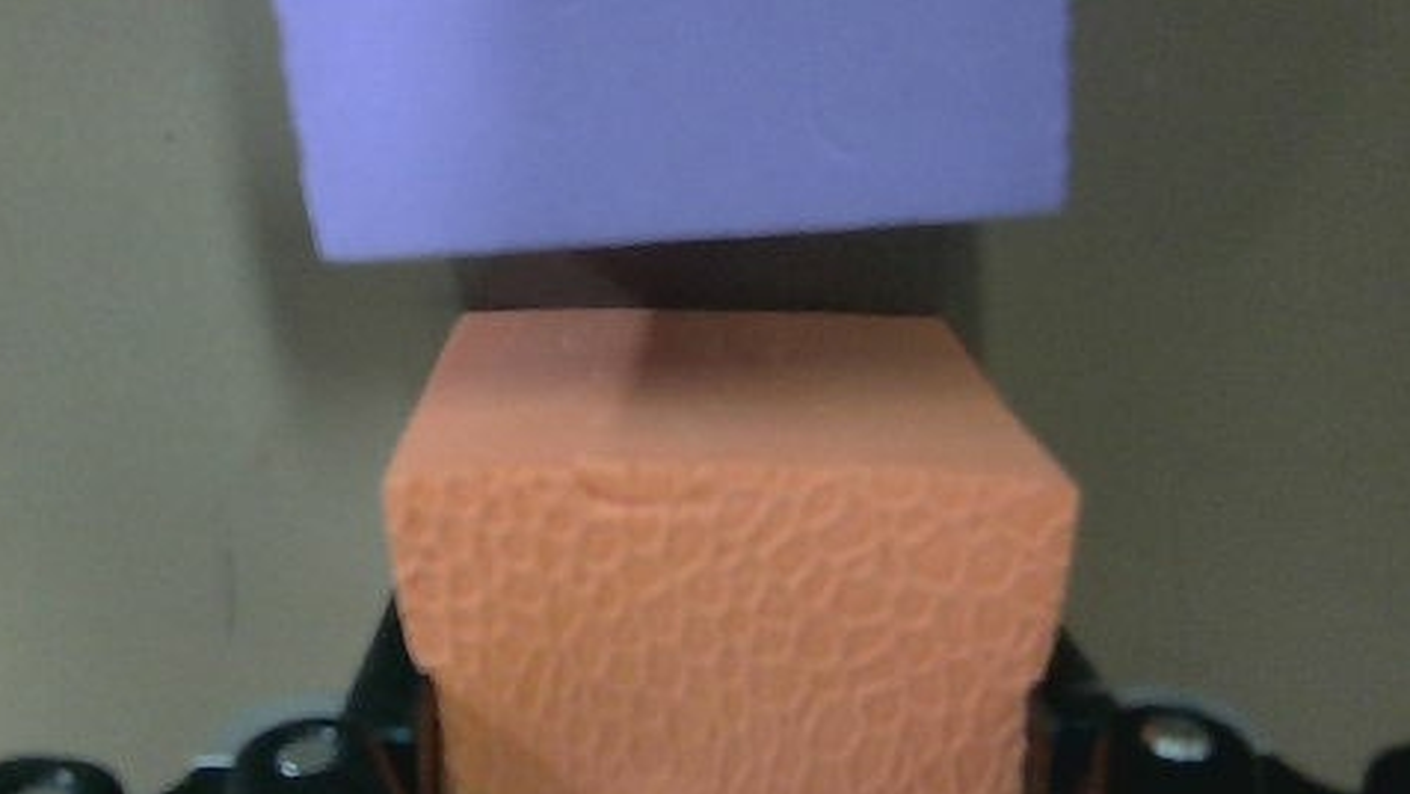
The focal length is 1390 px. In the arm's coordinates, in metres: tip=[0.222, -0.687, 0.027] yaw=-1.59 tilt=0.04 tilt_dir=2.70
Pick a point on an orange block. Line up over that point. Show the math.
Orange block: at (736, 561)
Going straight down, the gripper lands at: (711, 613)
Error right in the picture: about 0.002 m
Error up in the picture: about 0.021 m
Picture right, in the arm's axes = (cos(yaw), sin(yaw)) = (cos(-1.59), sin(-1.59)) = (-0.019, -1.000)
Picture up, in the arm's axes = (-sin(yaw), cos(yaw)) = (1.000, -0.019)
Move = error right * picture right + error up * picture up = 0.002 * (-0.019, -1.000) + 0.021 * (1.000, -0.019) = (0.021, -0.002) m
New position = tip + move = (0.222, -0.687) + (0.021, -0.002) = (0.243, -0.689) m
Distance to move = sqrt(0.021^2 + (-0.002)^2) = 0.021 m
Lined up to begin with (within 0.02 m)? 0.021 >= 0.02, so no
